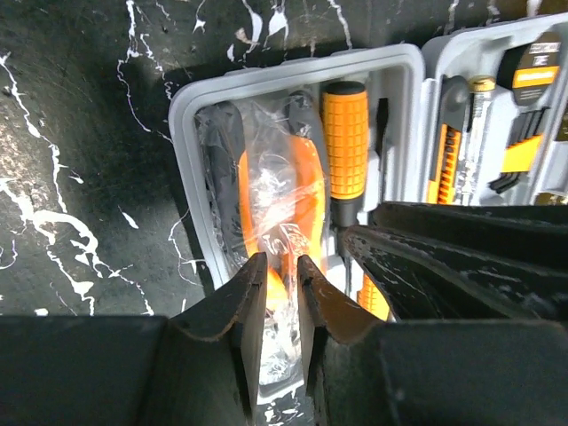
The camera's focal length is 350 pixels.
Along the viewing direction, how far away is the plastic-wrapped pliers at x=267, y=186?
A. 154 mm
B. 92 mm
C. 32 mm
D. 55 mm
A
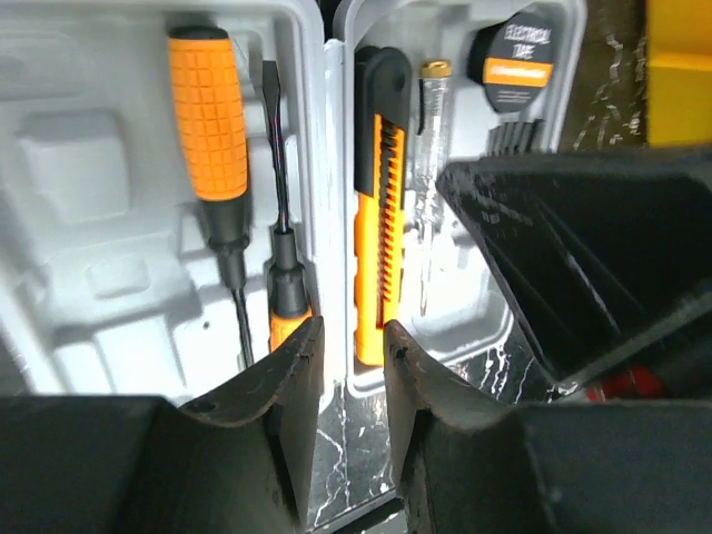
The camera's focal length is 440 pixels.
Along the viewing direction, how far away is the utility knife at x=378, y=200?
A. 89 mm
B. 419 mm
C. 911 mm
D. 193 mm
D
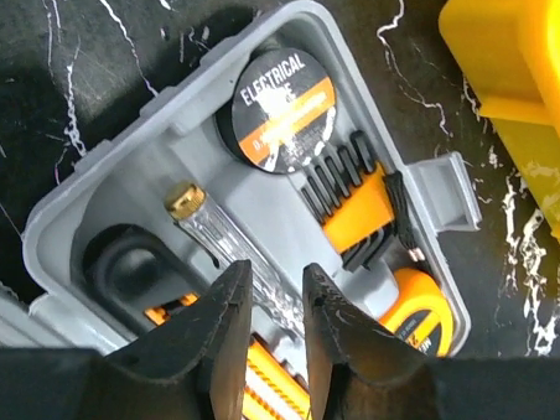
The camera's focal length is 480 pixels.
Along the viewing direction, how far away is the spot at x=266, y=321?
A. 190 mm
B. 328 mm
A
